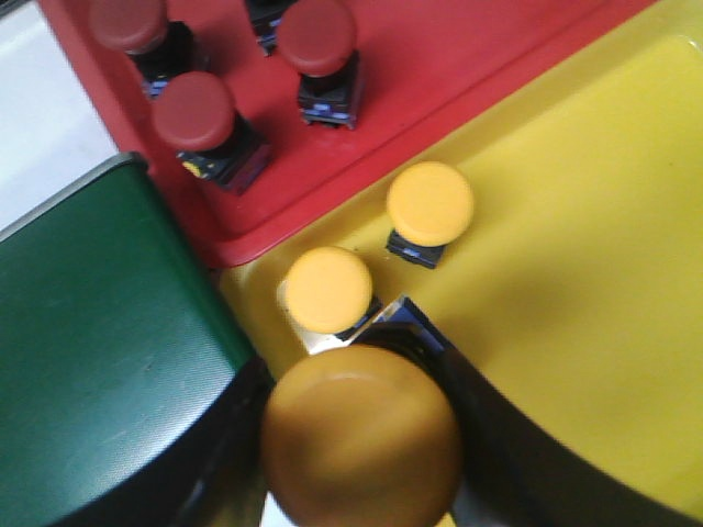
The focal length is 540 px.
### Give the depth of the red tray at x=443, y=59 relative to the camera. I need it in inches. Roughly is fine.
13 in

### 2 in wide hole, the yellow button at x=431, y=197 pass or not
Yes

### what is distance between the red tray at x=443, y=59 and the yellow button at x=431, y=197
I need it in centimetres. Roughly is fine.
13 cm

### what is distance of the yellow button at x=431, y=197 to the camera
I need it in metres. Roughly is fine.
0.24 m

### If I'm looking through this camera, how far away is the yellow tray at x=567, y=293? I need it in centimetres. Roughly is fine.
29 cm

